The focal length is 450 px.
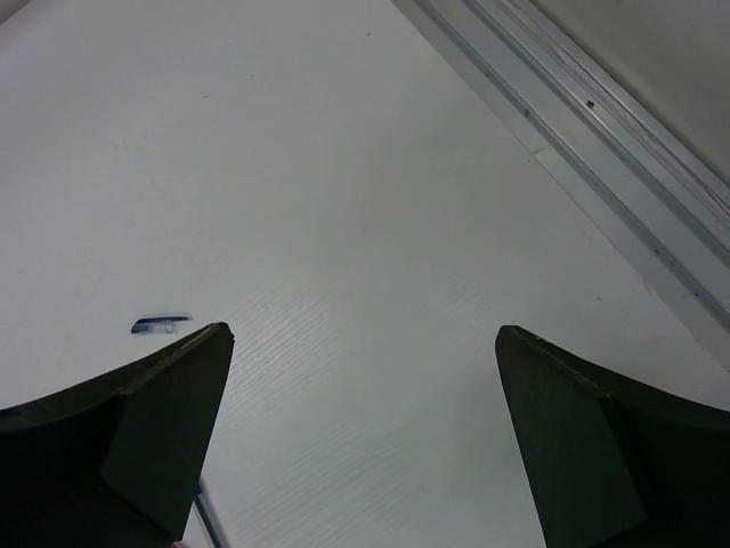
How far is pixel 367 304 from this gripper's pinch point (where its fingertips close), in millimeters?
183

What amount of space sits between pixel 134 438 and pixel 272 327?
0.26m

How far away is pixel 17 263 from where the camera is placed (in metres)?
0.41

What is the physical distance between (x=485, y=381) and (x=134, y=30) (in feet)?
1.49

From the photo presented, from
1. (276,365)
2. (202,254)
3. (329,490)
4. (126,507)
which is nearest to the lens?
(126,507)

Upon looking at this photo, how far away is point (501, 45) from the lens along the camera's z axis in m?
0.37

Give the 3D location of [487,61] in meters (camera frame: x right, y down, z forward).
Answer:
(0.104, -0.174, 0.367)

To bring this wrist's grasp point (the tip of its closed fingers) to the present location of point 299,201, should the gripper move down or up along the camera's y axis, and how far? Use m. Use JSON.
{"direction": "up", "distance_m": 0.077}

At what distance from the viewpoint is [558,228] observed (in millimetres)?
314

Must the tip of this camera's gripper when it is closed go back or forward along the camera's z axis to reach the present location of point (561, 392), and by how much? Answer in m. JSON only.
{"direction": "back", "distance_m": 0.051}

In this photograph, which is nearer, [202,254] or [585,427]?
[585,427]

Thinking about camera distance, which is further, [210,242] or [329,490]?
[210,242]

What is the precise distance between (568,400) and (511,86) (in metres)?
0.33

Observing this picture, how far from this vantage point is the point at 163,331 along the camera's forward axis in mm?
363

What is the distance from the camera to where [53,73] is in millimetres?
445

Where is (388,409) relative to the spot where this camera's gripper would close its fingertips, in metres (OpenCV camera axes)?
(0.019, 0.075, 0.165)

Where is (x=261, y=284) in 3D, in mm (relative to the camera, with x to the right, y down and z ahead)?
(-78, 10, 353)

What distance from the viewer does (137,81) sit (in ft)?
1.38

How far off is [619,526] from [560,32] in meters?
0.40

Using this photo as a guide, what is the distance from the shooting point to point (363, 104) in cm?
36.5

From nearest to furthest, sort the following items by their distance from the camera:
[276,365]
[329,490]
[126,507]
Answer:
[126,507] < [329,490] < [276,365]

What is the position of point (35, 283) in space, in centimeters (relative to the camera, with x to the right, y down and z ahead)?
(-29.3, 1.0, 40.0)

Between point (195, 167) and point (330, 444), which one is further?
point (195, 167)

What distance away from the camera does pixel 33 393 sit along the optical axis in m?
0.38

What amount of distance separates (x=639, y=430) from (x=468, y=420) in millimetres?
245

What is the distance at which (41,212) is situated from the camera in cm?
41.4
